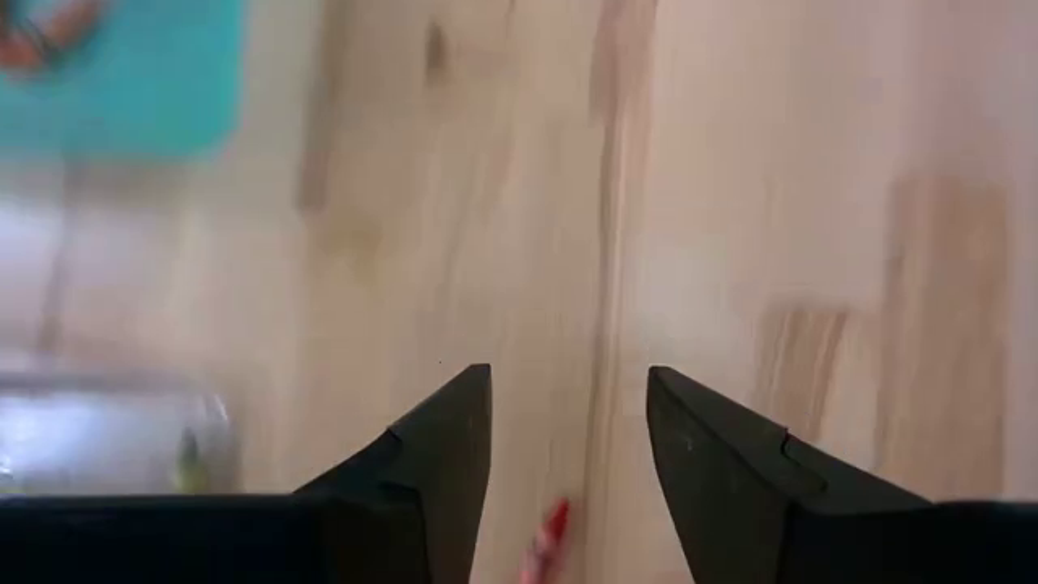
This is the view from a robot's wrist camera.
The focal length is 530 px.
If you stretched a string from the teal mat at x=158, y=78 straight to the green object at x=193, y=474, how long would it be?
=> 6.1 inches
